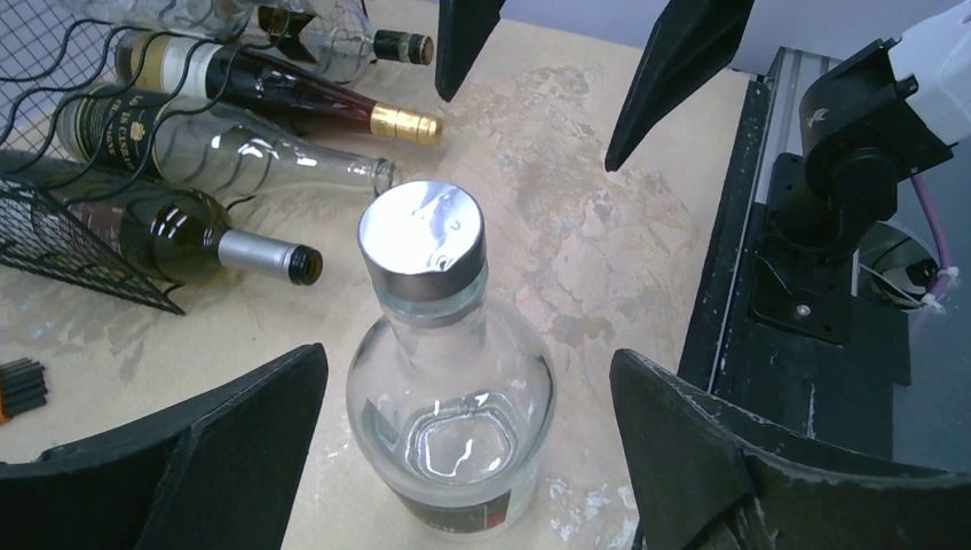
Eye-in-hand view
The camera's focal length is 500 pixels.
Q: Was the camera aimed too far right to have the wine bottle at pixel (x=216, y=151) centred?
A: yes
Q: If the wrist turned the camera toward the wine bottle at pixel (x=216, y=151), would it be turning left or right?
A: left
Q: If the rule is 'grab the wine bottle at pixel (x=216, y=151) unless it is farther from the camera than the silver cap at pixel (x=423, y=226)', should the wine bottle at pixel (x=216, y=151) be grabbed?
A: no
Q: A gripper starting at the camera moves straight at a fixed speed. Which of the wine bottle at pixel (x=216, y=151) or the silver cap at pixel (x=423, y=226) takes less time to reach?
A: the silver cap
